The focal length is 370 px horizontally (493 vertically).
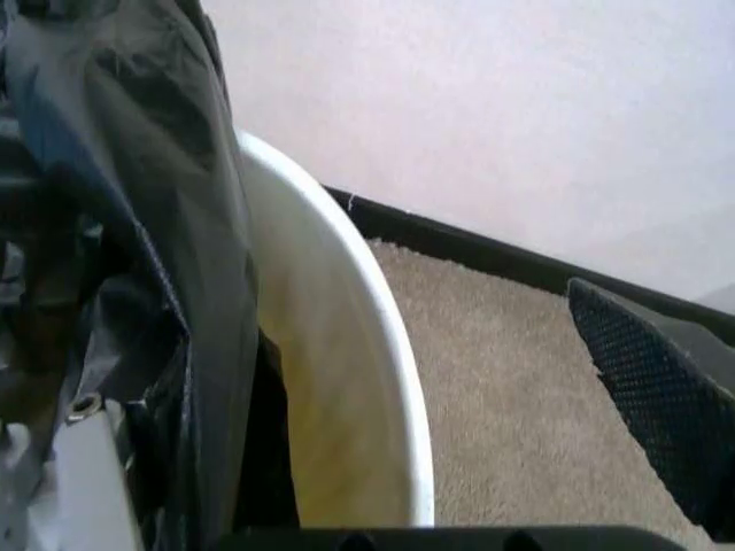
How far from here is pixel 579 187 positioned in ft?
1.463

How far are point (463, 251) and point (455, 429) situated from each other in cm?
19.1

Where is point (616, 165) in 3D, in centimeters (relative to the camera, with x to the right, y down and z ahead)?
(28.8, -9.6, 41.9)

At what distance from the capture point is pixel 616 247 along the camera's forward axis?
0.511 m

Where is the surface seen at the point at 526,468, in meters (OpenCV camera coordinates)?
(0.205, 0.179, 0.463)

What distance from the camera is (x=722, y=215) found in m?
0.451

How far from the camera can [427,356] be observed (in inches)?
19.29

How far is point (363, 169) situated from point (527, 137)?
0.190 meters

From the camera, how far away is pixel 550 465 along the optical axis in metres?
0.473

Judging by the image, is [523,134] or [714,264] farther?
[714,264]

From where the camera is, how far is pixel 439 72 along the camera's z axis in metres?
0.369

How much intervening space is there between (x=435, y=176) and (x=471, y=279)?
0.152 meters

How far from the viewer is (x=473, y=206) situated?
487 mm

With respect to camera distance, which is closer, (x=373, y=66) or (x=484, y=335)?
(x=373, y=66)

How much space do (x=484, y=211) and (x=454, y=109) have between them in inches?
5.33

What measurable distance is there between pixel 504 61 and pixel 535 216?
18.7 centimetres

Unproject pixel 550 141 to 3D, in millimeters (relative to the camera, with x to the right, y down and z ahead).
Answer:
(207, -113, 407)

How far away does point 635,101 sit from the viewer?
365 millimetres

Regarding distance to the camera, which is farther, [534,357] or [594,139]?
[534,357]

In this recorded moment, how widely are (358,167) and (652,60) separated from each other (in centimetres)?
30.2

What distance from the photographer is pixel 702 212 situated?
0.451 metres
